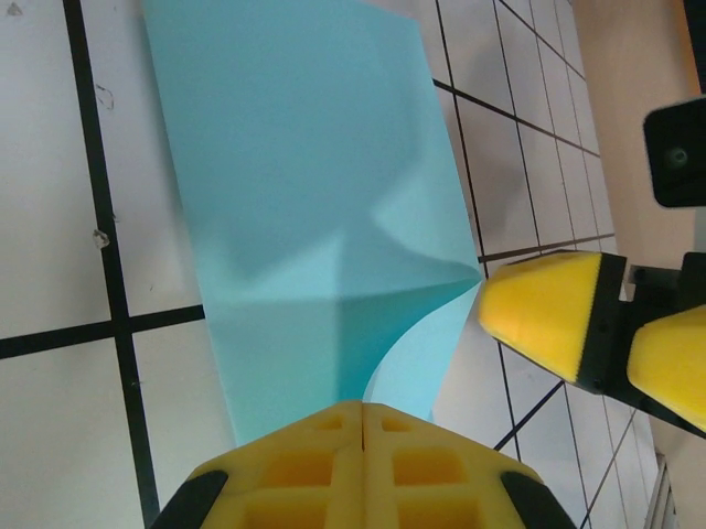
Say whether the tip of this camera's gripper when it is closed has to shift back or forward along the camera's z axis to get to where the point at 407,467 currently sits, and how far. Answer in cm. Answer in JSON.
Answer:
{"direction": "back", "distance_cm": 2.2}

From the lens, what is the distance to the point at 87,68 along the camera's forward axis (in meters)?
0.104

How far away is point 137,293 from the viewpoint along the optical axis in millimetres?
105

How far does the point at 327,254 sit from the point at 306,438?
0.077 meters

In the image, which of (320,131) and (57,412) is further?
(320,131)

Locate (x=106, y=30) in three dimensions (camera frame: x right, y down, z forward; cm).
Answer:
(-6.1, -5.9, 10.8)

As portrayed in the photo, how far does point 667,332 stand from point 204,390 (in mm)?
117

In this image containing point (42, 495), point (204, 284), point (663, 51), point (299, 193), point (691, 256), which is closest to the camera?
point (42, 495)

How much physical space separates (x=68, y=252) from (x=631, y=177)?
0.655 metres

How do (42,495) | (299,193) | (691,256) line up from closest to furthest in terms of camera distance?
(42,495) → (299,193) → (691,256)

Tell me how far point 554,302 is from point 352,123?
0.360ft

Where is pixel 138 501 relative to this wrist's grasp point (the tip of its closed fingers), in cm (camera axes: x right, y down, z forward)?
(-5.0, 2.0, 0.5)

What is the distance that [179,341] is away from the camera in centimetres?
11.1

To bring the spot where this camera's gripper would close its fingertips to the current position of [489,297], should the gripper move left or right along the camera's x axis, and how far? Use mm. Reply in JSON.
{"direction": "right", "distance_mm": 55}

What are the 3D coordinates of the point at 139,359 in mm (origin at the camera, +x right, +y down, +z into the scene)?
(-50, 22, 103)

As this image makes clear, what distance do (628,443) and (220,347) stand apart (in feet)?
1.586

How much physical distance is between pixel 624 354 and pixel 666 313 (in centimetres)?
2.4

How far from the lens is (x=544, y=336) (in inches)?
7.16

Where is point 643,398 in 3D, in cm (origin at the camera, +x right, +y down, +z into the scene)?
(12.3, 5.5, 18.1)

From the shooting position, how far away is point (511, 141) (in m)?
0.313

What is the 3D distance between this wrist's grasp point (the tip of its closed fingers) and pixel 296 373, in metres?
0.043

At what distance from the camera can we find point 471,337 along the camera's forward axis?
22.7 cm

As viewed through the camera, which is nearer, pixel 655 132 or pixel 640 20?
pixel 655 132

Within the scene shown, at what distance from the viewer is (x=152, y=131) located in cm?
11.4

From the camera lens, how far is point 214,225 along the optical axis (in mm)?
121

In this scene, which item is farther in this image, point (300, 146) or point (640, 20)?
point (640, 20)

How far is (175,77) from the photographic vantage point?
0.119 meters
